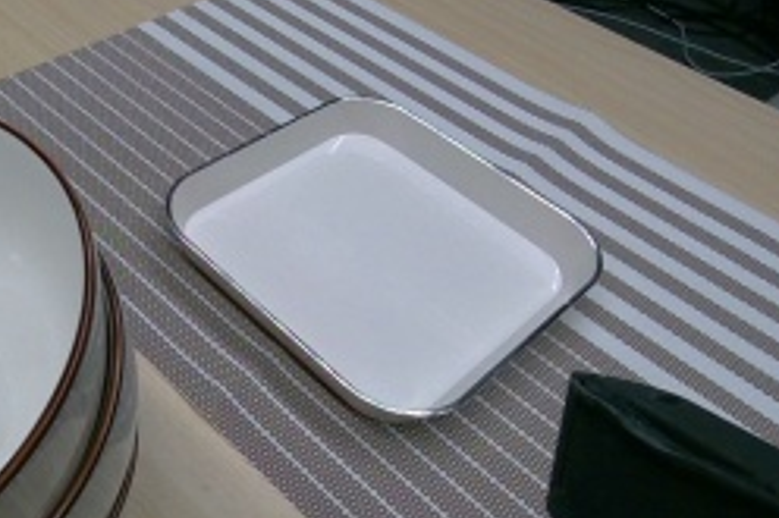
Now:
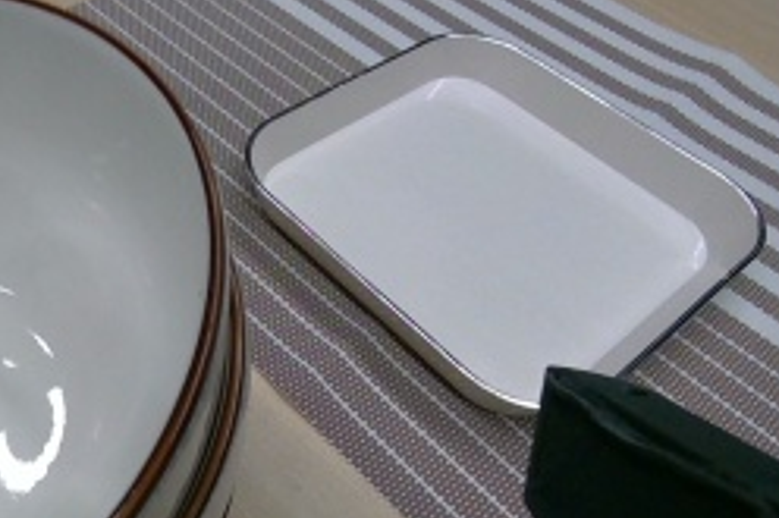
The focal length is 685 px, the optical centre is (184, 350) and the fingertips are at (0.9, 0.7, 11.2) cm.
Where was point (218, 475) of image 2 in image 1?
[100, 454]
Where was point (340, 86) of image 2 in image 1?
[254, 142]
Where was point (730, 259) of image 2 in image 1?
[575, 285]
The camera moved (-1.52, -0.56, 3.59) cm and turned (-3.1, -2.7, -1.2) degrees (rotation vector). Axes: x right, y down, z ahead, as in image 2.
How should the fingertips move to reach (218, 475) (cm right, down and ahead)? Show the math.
Match in image 1: (100, 454)
Lens distortion: small
Corrected for the turn = (100, 454) rotated by (3.1, 2.7, 1.2) degrees = (131, 415)
Disparity in x = 131 - 218 = -87 px
Pixels from centre = 131 - 184 = -53 px
Depth = (focal length * move right - pixels from centre * move ahead) / disparity = (685 * (-1.52) - (-53) * 3.59) / (-87) = (-1041.2 - (-190.27)) / (-87) = -850.93 / (-87) = 9.8 cm
Right of the camera = (x - centre x) * depth / focal length = (218 - 184) * 9.8 / 685 = 0.5 cm
Down from the camera = (y - centre y) * depth / focal length = (475 - 350) * 9.8 / 685 = 1.8 cm
Offset = (right, down, depth) - fingertips = (0.5, 1.8, 9.8) - (0.9, 0.7, 11.2) = (-0.4, 1.1, -1.4) cm
Between the fingers? yes
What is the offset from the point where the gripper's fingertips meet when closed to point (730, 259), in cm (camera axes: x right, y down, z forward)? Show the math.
Match in image 1: (575, 285)
Lens distortion: small
Corrected for the turn = (575, 285) rotated by (3.1, 2.7, 1.2) degrees = (623, 254)
Disparity in x = 623 - 730 = -107 px
Pixels from centre = 623 - 184 = 439 px
Depth = (focal length * move right - pixels from centre * move ahead) / disparity = (685 * (-1.52) - 439 * 3.59) / (-107) = (-1041.2 - 1576.01) / (-107) = -2617.21 / (-107) = 24.5 cm
Right of the camera ≈ 19.8 cm
Down from the camera ≈ -3.3 cm
Offset = (right, down, depth) - fingertips = (19.8, -3.3, 24.5) - (0.9, 0.7, 11.2) = (18.9, -4.0, 13.3) cm
Between the fingers? no
